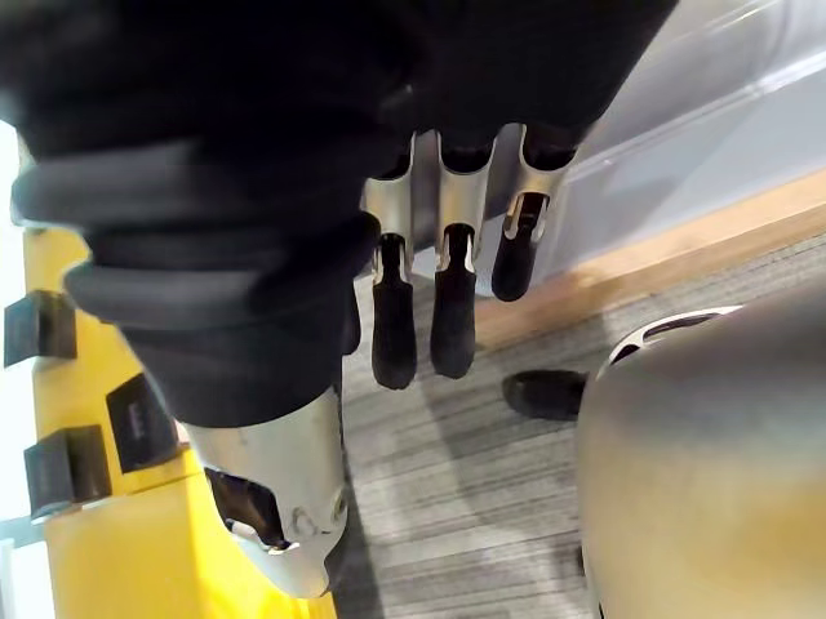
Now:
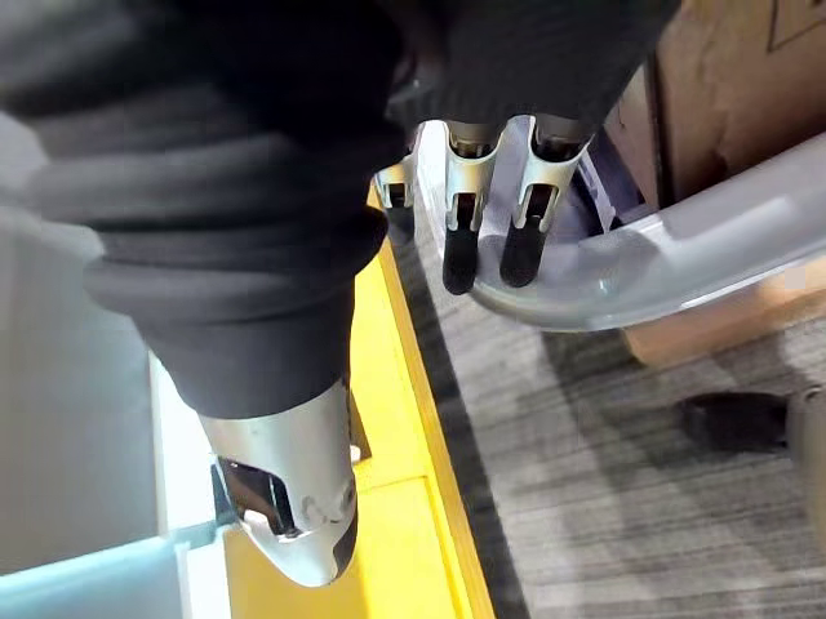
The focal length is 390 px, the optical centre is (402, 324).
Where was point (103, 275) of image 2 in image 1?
on the gripper
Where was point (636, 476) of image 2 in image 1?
[471, 443]
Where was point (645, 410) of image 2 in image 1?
[481, 385]
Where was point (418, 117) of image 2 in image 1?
on the gripper
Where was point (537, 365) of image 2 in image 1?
hidden
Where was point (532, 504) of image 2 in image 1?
[383, 473]
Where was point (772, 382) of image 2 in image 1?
[575, 362]
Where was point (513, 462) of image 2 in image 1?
[370, 435]
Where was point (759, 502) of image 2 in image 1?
[560, 461]
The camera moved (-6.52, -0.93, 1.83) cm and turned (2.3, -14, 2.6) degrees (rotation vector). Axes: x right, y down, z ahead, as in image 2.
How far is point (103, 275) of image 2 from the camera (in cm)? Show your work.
Same point in image 1: it moves with the camera, so can't triangulate
Depth ≈ 5.1 cm
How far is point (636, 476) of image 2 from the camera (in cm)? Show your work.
Same point in image 1: (471, 443)
Lens distortion: small
Corrected for the turn = (471, 443) rotated by (-2.3, 14, -2.6) degrees = (584, 465)
Shift in x = 584 - 636 = -52 px
Pixels from centre = 584 - 402 = 182 px
Depth = (focal length × move right - pixels from centre × move ahead) / shift = (390 × (-6.52) - 182 × 1.83) / (-52) = (-2542.8 - 333.06) / (-52) = -2875.86 / (-52) = 55.3 cm
